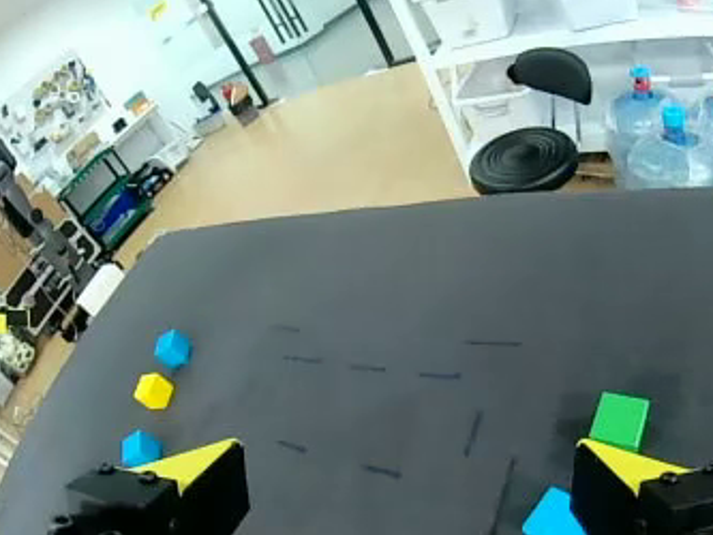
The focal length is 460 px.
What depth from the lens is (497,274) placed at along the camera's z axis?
0.38 m

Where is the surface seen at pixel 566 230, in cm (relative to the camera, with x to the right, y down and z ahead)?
(18.6, -3.5, 37.4)

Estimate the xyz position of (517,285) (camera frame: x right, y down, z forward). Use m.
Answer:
(0.132, 0.015, 0.358)

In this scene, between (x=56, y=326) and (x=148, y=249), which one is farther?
(x=56, y=326)

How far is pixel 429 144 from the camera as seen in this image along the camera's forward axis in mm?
2205

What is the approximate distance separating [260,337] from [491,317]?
0.25 m

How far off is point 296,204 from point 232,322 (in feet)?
6.33

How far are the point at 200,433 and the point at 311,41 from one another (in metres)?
3.72

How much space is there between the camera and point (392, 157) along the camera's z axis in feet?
7.47

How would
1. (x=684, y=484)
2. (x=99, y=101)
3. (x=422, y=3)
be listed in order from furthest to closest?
(x=99, y=101) > (x=422, y=3) > (x=684, y=484)

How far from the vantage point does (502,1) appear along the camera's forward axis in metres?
1.19

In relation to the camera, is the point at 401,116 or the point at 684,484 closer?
the point at 684,484

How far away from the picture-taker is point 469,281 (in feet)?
1.27

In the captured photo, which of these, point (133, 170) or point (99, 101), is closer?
point (99, 101)

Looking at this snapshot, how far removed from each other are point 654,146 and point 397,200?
3.960 ft

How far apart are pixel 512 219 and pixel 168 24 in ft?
14.82

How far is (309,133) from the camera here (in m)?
3.10

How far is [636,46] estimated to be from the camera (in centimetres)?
123.1

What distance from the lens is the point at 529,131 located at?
1193 millimetres

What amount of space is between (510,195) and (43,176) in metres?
4.31

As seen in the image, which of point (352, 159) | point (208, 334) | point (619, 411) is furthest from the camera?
point (352, 159)

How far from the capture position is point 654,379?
0.24m

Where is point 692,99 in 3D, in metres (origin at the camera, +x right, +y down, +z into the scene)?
(0.935, -0.506, 0.966)
